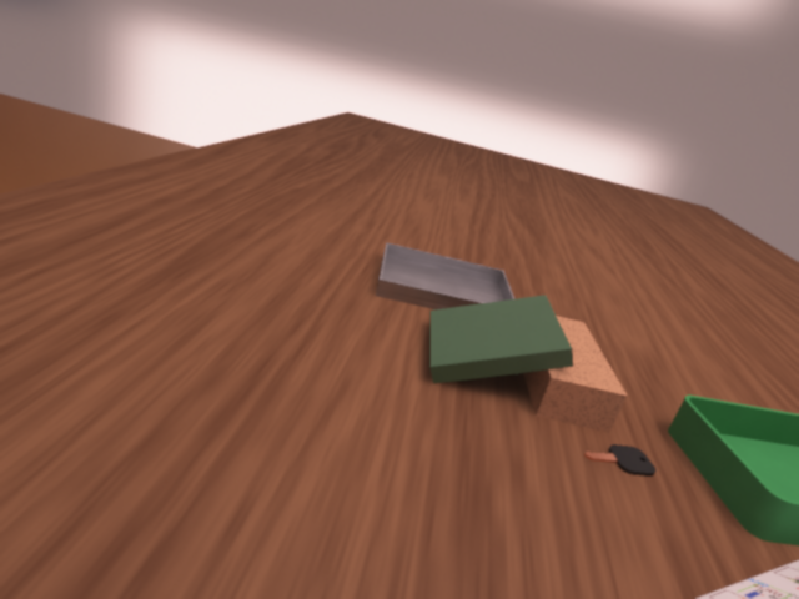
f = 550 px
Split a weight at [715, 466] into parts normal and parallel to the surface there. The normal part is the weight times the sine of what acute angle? 0 degrees
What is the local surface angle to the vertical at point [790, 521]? 0 degrees
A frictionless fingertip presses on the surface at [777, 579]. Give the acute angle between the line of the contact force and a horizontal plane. 61 degrees
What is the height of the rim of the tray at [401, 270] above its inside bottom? 1.5cm
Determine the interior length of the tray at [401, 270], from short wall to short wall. 12.7cm
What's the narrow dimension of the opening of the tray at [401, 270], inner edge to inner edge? 10.4cm
